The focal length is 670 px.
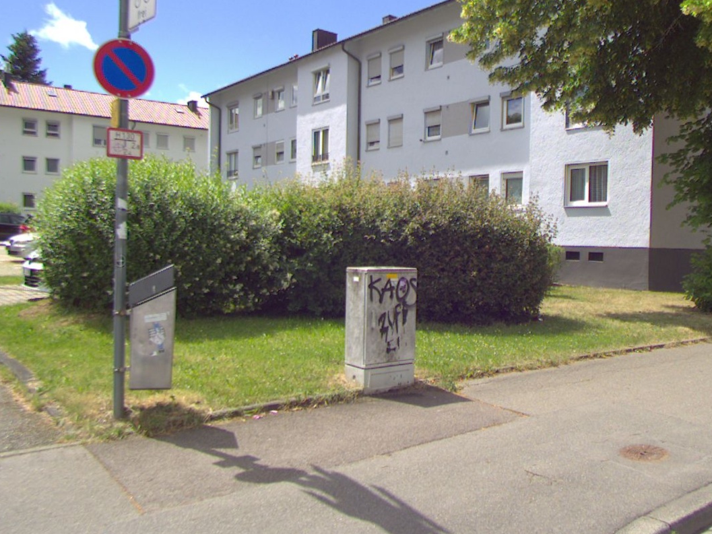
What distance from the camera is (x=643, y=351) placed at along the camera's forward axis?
27.7 feet

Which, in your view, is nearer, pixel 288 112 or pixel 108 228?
pixel 108 228

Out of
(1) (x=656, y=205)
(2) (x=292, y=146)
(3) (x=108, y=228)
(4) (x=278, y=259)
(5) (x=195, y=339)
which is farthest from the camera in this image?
(2) (x=292, y=146)

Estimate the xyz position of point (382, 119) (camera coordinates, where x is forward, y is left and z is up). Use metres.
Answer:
(27.23, -1.13, 5.82)

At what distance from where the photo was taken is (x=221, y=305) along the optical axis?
913 centimetres

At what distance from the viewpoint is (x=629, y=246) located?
57.5 ft

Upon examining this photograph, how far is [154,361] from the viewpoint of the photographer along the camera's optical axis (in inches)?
254

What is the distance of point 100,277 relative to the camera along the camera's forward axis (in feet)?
27.1

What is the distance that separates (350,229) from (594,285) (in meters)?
9.88

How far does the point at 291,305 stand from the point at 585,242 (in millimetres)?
11660

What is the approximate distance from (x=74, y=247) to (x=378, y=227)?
4017 millimetres

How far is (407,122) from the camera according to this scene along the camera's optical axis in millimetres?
25912

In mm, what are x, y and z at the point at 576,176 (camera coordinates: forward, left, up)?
(19371, -6531, 2582)

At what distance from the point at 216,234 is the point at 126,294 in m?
1.33

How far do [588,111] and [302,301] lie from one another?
8.81m

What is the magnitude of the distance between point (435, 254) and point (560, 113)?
11.4 m

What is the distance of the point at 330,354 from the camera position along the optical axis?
7077 mm

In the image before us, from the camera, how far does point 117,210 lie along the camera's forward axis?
320 inches

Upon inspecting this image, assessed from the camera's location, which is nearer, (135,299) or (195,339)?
(195,339)

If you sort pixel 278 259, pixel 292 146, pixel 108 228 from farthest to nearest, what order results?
pixel 292 146 → pixel 278 259 → pixel 108 228

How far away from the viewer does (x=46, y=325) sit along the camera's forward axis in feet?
26.1

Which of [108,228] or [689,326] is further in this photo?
[689,326]

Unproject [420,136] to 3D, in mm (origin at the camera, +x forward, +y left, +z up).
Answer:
(25352, -2483, 4807)
